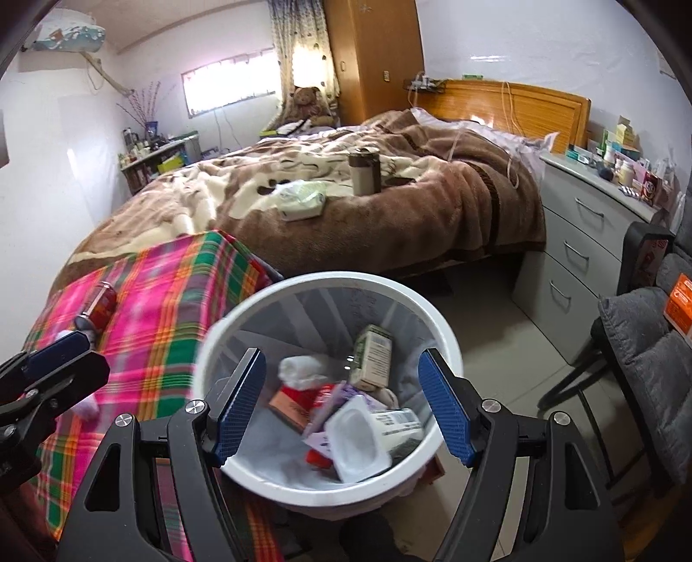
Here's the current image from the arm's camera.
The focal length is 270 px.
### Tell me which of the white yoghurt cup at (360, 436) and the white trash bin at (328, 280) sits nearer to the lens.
the white yoghurt cup

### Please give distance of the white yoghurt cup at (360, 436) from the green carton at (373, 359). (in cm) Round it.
11 cm

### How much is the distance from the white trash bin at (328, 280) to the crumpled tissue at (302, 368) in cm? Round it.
10 cm

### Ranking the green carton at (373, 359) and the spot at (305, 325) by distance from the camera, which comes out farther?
the spot at (305, 325)

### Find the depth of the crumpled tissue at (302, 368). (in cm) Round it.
28 cm

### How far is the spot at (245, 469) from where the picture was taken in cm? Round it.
15 cm

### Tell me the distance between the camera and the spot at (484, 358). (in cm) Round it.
73 cm

